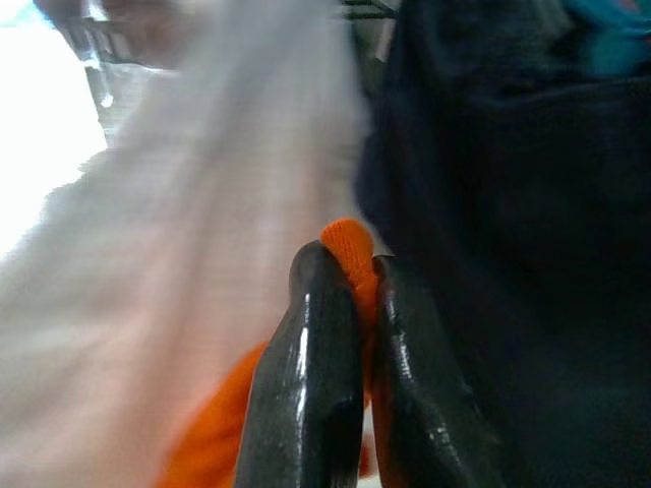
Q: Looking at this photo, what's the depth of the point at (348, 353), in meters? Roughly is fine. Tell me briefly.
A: Looks like 0.06 m.
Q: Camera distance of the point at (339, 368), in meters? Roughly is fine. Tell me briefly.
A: Roughly 0.06 m from the viewpoint.
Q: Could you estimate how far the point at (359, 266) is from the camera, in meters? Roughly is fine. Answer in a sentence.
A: Its depth is about 0.08 m.
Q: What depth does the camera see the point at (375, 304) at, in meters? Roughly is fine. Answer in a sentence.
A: Its depth is about 0.07 m.
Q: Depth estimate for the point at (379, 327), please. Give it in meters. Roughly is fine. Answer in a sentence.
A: The depth is 0.07 m.
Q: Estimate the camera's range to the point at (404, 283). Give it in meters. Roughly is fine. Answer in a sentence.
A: The camera is 0.07 m from the point at (404, 283).
